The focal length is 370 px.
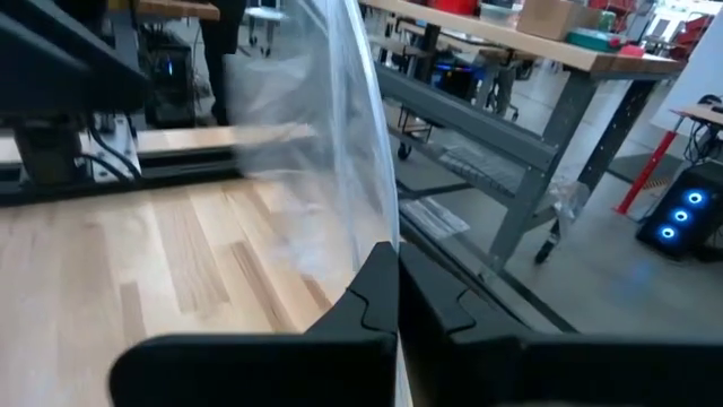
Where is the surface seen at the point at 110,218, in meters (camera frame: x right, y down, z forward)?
(-0.287, 0.018, 0.418)

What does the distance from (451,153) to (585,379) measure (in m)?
1.619

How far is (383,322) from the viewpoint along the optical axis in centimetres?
6.2

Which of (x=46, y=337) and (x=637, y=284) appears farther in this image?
(x=637, y=284)

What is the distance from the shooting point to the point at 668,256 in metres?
2.154

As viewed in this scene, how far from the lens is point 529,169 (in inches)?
49.18

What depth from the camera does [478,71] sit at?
124.86 inches

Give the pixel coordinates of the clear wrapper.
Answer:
(338, 135)

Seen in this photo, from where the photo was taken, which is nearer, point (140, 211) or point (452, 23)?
point (140, 211)

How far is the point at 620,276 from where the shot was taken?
1900 mm

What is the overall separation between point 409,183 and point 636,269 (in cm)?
133.7

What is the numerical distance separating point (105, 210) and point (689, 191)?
2.699 meters

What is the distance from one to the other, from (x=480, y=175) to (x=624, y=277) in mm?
1117

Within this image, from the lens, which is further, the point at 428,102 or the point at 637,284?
the point at 637,284

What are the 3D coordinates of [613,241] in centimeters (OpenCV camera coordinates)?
(152.7, 23.2, 219.7)

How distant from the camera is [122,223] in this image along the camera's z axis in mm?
416

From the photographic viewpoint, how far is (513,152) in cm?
125.4

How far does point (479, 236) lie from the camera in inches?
77.54
